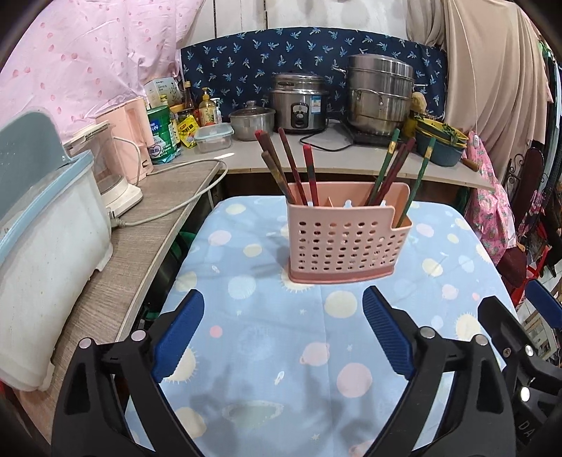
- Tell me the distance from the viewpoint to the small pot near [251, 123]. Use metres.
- 0.745 metres
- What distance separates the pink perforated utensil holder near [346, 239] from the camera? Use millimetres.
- 277 millimetres
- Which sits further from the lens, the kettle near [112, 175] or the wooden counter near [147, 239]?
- the kettle
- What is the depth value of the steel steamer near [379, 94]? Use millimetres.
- 597 millimetres
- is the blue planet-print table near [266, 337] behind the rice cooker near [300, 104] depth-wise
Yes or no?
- no
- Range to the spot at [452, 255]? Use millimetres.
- 347 millimetres
